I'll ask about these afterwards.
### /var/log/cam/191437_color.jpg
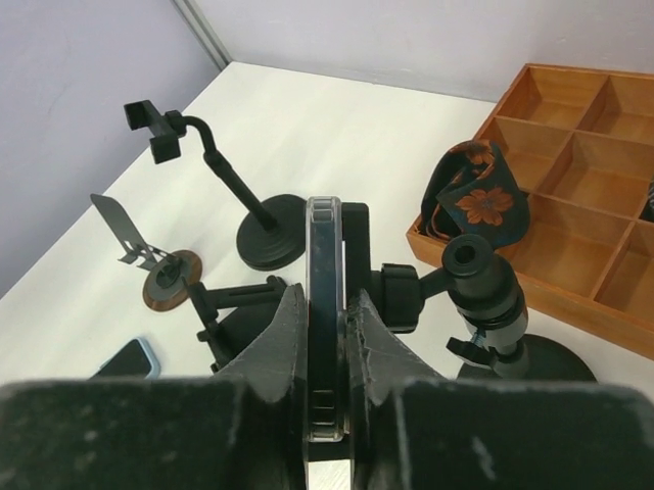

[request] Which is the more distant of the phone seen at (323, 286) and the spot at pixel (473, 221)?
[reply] The spot at pixel (473, 221) is further.
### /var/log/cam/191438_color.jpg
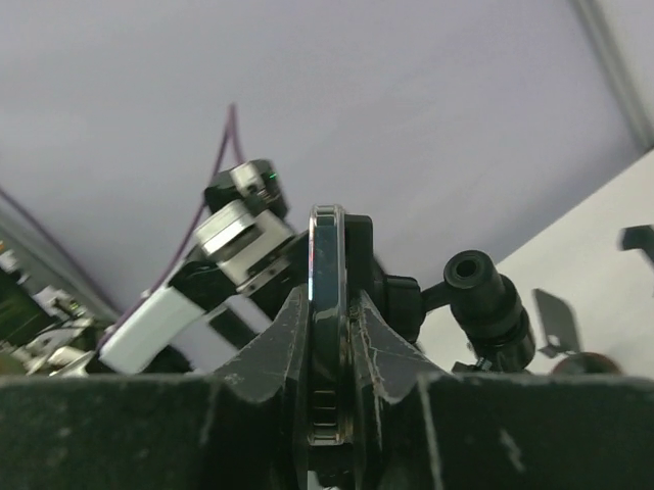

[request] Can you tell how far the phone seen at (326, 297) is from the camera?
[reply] It's about 12.6 centimeters away.
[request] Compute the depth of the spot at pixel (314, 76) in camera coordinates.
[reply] 74.8 centimeters or so.
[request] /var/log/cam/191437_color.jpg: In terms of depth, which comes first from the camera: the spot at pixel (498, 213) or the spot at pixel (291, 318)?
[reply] Looks like the spot at pixel (291, 318).
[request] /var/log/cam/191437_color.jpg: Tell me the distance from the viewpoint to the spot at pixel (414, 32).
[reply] It's about 56.9 centimeters away.
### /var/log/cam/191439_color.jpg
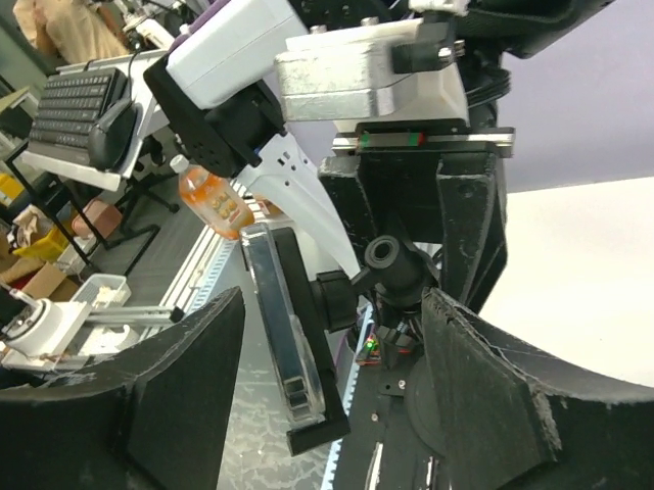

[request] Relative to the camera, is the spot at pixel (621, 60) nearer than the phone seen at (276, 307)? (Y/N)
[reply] N
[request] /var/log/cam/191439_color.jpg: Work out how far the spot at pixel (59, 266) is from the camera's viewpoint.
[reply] The camera is 277.0 centimeters from the spot at pixel (59, 266).
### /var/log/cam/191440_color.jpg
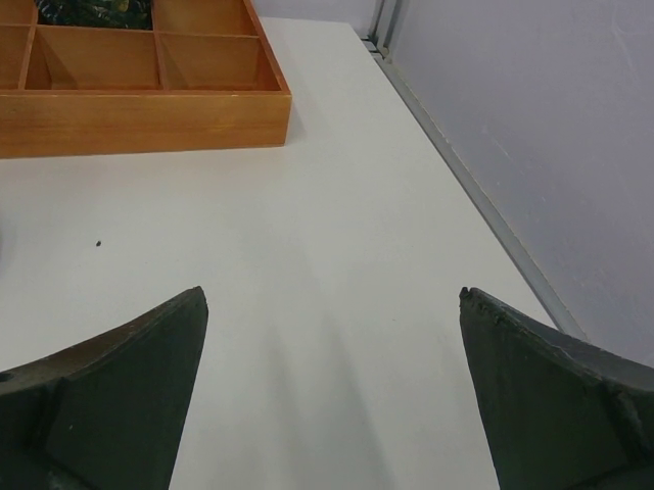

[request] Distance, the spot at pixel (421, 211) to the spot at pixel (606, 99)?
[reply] About 15.6 centimeters, straight-line.
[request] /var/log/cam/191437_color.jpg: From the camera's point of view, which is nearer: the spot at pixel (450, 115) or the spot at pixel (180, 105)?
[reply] The closer one is the spot at pixel (450, 115).
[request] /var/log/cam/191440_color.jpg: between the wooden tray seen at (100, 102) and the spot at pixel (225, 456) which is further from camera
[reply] Looks like the wooden tray seen at (100, 102).
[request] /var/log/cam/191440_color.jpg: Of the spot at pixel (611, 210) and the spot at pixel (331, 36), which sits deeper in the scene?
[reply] Looks like the spot at pixel (331, 36).
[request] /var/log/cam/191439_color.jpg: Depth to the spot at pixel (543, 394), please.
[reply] The depth is 6.3 centimeters.
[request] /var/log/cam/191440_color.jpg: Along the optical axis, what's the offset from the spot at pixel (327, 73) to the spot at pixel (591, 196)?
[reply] -12.2 centimeters, approximately.
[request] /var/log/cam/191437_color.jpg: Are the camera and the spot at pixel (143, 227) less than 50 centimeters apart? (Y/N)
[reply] N
